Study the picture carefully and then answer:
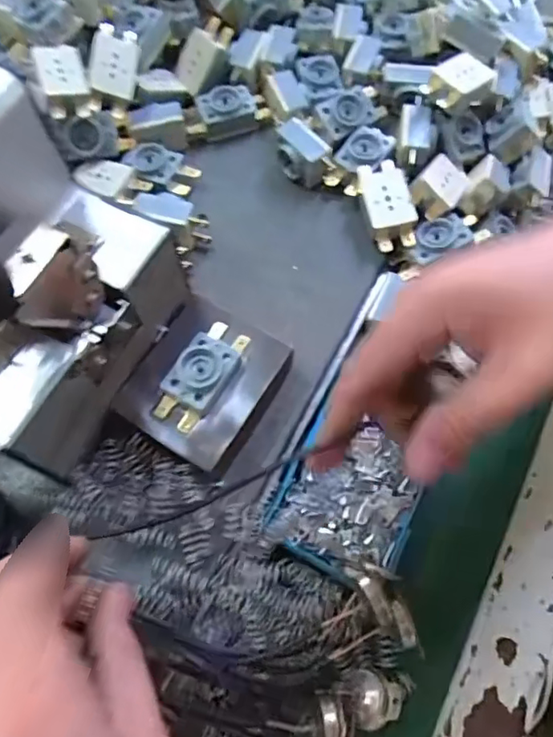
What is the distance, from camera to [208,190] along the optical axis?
370mm

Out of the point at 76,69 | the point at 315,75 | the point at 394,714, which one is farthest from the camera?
the point at 315,75

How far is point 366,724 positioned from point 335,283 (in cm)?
23.6

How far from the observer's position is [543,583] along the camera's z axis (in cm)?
31.5

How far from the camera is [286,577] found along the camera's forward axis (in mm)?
297

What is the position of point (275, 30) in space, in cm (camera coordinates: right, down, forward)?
(-0.1, -23.7, 38.8)

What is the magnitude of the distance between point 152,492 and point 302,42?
0.324 m

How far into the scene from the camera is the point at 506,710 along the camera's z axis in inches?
11.44

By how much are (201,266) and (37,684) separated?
24.3 centimetres

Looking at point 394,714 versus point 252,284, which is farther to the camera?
point 252,284

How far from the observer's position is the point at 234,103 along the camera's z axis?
37.8 cm

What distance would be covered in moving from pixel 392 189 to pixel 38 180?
0.669 ft

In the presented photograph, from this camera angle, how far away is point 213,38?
0.378 metres

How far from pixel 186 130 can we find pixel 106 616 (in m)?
0.306

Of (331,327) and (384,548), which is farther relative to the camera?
(331,327)

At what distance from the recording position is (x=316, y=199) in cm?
37.2

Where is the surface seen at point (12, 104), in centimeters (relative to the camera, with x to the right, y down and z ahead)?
(-10.8, -10.7, 22.4)

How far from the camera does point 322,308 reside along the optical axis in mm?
350

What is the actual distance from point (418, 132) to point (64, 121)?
8.74 inches

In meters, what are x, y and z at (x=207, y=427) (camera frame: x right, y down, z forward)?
(-0.036, 0.030, 0.292)

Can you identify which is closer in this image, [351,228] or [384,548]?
[384,548]

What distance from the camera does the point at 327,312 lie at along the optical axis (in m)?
0.349

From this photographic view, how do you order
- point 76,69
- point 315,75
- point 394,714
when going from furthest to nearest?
point 315,75 → point 76,69 → point 394,714
